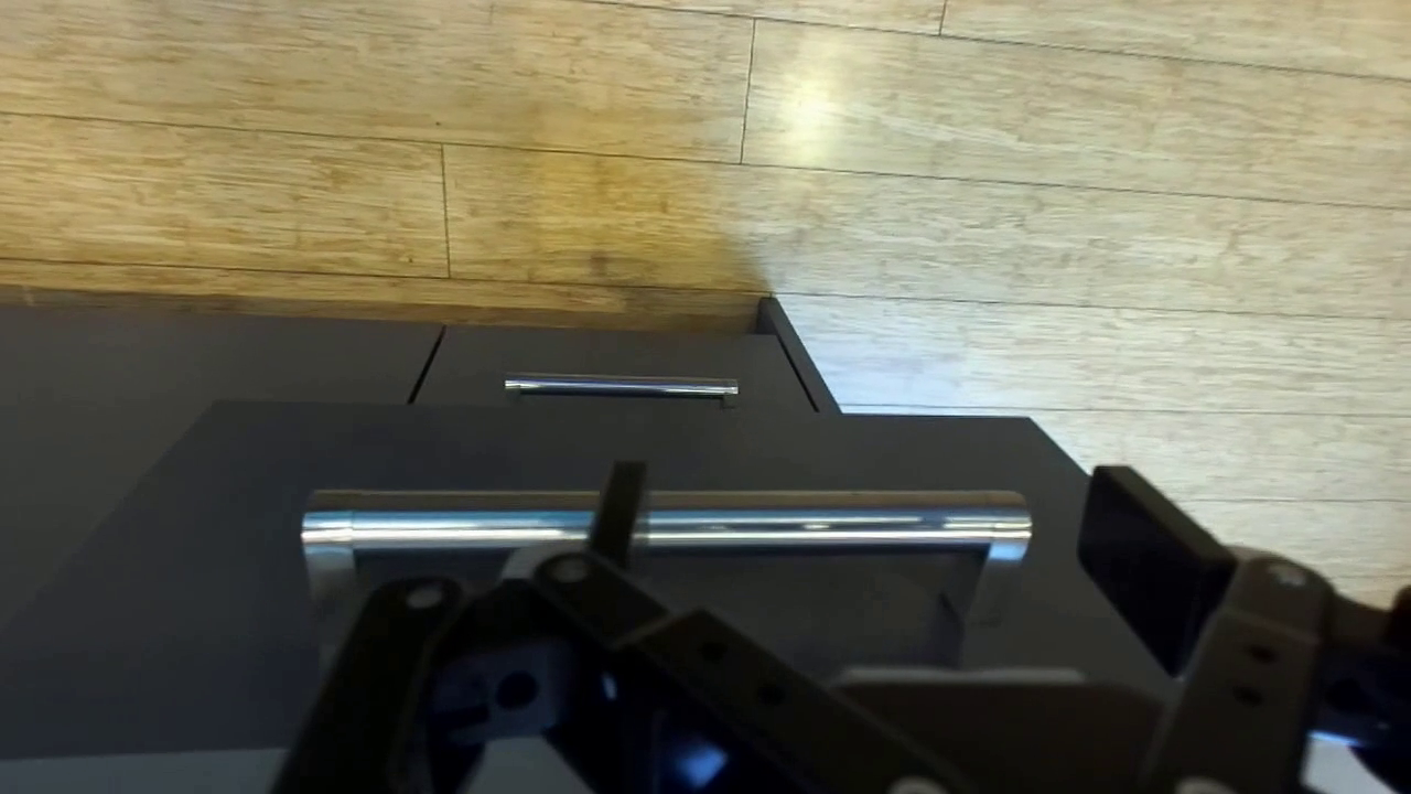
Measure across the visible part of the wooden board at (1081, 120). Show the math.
Actual span ~ 13.0 cm
Edge pixels: (1077, 185), (1087, 52)
Span in the image = sqrt((1087 - 1077)**2 + (185 - 52)**2) = 133 px
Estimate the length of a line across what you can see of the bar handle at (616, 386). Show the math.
Actual span ~ 17.3 cm
Edge pixels: (504, 382), (738, 392)
Span in the image = sqrt((738 - 504)**2 + (392 - 382)**2) = 234 px
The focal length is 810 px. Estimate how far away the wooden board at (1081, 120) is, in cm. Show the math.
Depth = focal length * actual span / span in the image = 810 * 13.0 / 133 = 79.2 cm
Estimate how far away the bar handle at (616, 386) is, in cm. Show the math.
Depth = focal length * actual span / span in the image = 810 * 17.3 / 234 = 59.9 cm
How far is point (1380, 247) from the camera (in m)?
0.94
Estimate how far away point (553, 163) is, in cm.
79.3
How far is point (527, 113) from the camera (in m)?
0.77
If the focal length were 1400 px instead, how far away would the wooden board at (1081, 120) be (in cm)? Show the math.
Depth = focal length * actual span / span in the image = 1400 * 13.0 / 133 = 136.8 cm
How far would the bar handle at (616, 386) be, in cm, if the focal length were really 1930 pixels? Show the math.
Depth = focal length * actual span / span in the image = 1930 * 17.3 / 234 = 142.7 cm
